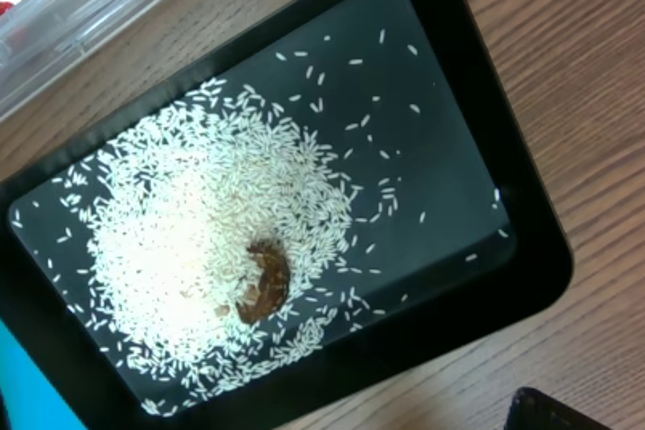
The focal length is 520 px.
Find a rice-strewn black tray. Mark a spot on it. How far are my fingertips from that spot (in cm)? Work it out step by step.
Where the fingertips would meet: pixel (252, 415), depth ≈ 9.5 cm
Rice-strewn black tray: pixel (467, 267), depth ≈ 29.4 cm
Forward = object depth − fingertip depth = 29.4 − 9.5 = 19.9 cm
Right of the fingertips ≈ 12.1 cm
Down from the fingertips ≈ -1.1 cm
Distance = √(forward² + right² + down²) = √(19.9² + 12.1² + (-1.1)²) = 23.3 cm
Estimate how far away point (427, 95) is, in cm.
26.4
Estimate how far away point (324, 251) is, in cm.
29.3
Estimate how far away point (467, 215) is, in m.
0.28
